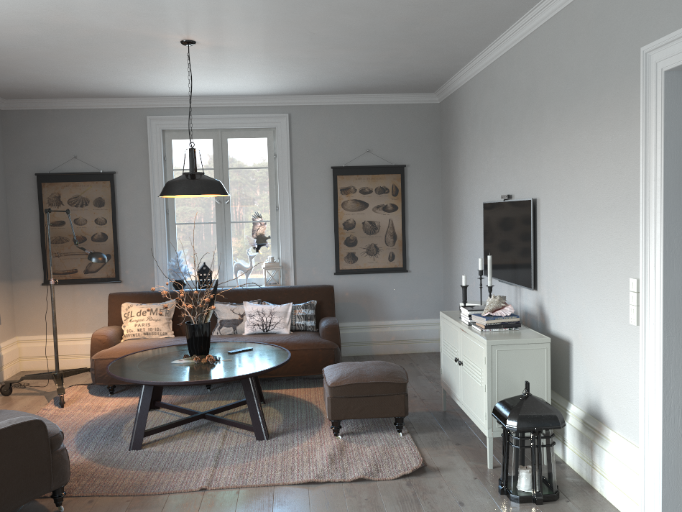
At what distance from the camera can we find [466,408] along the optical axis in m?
4.12

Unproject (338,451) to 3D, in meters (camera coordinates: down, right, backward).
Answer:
(1.22, -0.01, -3.96)

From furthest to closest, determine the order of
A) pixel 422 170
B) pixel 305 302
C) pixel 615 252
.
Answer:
1. pixel 422 170
2. pixel 305 302
3. pixel 615 252

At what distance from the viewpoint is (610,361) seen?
10.8 feet

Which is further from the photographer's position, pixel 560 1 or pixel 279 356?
pixel 279 356

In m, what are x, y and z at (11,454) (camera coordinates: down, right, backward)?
(0.94, -1.57, -3.02)

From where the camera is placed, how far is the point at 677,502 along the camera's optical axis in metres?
2.84

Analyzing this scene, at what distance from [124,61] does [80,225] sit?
85.5 inches

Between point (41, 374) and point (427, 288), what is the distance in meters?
3.85

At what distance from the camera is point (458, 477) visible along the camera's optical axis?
3.59 metres

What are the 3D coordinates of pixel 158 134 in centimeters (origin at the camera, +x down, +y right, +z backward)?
(-124, -187, -652)

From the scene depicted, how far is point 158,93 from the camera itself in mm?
6227

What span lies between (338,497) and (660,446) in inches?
62.9

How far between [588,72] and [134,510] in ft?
10.9

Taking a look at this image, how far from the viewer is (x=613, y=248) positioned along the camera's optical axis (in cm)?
321

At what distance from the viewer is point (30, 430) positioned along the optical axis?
10.2 ft

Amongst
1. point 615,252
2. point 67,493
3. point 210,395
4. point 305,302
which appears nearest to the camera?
point 615,252

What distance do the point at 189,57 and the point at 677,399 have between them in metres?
3.66

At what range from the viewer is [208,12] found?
3.85 meters

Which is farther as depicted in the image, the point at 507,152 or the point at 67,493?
the point at 507,152

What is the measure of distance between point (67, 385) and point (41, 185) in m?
2.04

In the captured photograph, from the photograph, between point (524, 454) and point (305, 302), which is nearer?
point (524, 454)

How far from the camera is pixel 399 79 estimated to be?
592 cm
